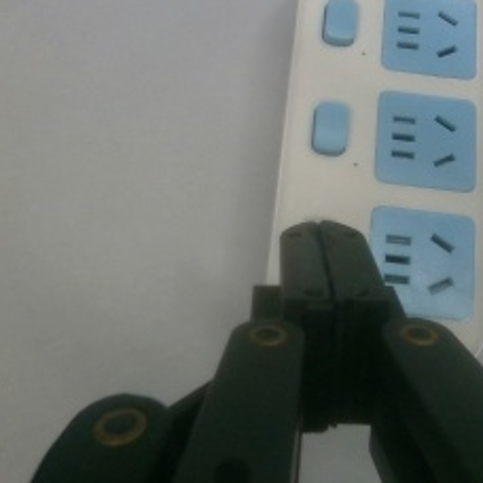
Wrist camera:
Prompt: Is it left or right that the power strip needs to move in order to be horizontally centred in the image?
Response: left

Prompt: Does the blue switch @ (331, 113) measure under 3 cm across?
Response: yes

